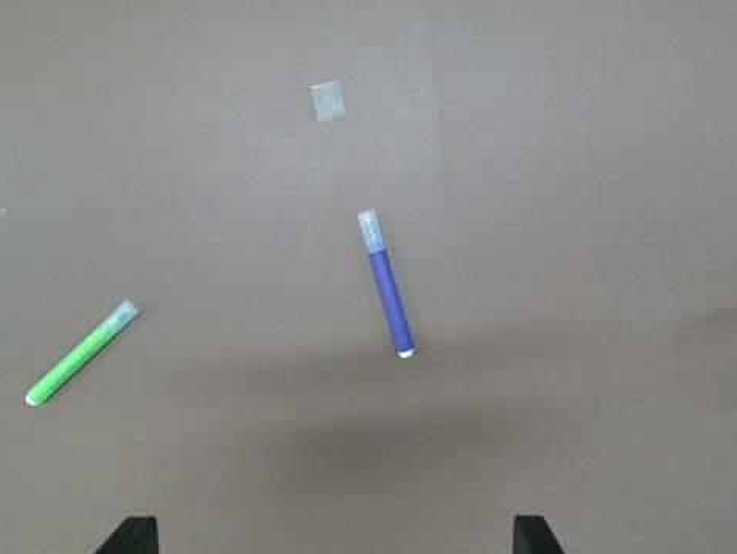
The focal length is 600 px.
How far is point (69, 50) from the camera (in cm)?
51.1
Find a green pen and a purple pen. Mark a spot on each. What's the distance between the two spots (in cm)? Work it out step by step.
Green pen: pixel (81, 352), depth ≈ 53.7 cm
Purple pen: pixel (389, 284), depth ≈ 52.1 cm
Offset in the image plane ≈ 28.2 cm
Depth offset = 53.7 - 52.1 = 1.6 cm
Straight-line distance = sqrt(offset in the image plane^2 + depth offset^2) = sqrt(28.2^2 + 1.6^2) = 28.2 cm
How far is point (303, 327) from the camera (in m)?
0.539
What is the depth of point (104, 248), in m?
0.532
